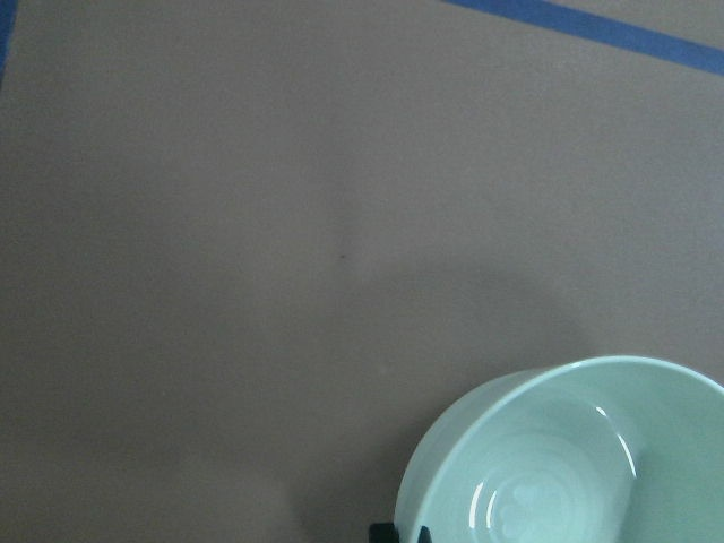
Prompt: Please determine how far apart the spot at pixel 645,22 and the spot at pixel 145,131 are. Give it in cm. Number only.
Response: 19.0

Prompt: Who is nearer to the camera, the spot at pixel 5,293 or the spot at pixel 645,22?
Response: spot at pixel 5,293

Prompt: Give me the range from the camera to the spot at pixel 70,345. Give it in cm. Number only.
Response: 16.5

Prompt: Distance of the spot at pixel 457,407 from the lens? Give it in cm. Number only.
Response: 18.8

